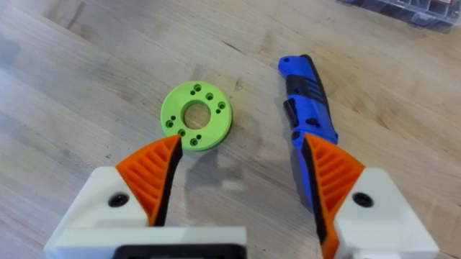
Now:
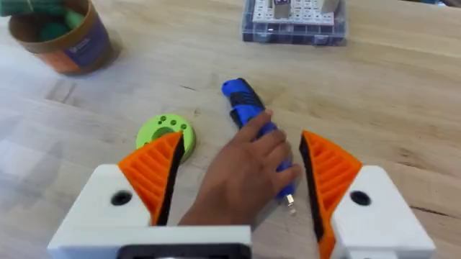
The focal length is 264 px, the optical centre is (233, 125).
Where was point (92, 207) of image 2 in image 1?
on the gripper
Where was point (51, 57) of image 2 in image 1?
out of view
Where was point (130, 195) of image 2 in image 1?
on the gripper
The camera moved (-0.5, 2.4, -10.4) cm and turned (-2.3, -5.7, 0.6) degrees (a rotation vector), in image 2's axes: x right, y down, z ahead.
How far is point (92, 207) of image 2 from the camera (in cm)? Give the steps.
Same point in image 1: it moves with the camera, so can't triangulate
Depth by eye ~ 11.2 cm
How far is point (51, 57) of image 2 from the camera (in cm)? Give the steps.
Same point in image 1: out of view, so can't triangulate
Depth by eye ~ 40.9 cm
